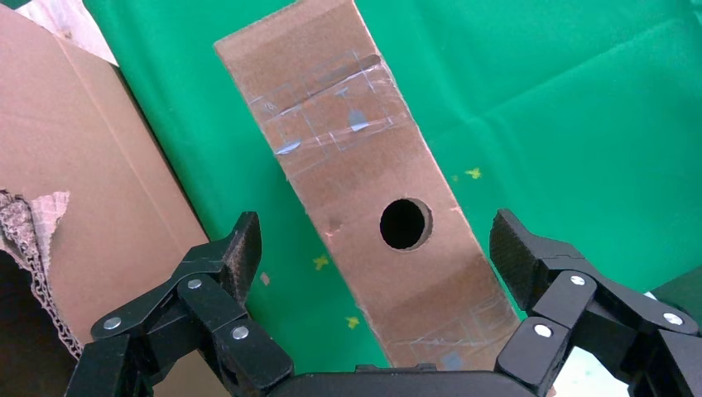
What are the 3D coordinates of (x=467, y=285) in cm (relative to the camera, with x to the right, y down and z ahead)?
(4.5, 3.3, 14.2)

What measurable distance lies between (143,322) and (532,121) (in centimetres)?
39.4

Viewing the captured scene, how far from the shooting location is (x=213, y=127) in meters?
0.346

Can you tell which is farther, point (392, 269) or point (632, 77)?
point (632, 77)

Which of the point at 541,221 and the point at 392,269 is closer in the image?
the point at 392,269

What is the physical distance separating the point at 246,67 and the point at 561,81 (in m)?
0.361

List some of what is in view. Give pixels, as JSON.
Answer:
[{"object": "carton", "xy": [92, 207]}, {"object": "cardboard box", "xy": [364, 189]}]

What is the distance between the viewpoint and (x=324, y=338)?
1.293ft

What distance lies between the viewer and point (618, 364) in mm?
99

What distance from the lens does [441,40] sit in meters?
0.357

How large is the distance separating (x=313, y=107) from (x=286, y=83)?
0.014 metres

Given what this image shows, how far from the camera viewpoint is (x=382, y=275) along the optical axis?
0.141 meters

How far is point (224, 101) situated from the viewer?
343 millimetres

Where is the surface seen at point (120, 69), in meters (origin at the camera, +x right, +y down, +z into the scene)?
(-0.215, -0.124, 0.331)

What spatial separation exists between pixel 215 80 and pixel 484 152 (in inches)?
11.00

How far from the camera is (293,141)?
138 mm

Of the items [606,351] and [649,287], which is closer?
[606,351]

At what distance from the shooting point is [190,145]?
0.347m
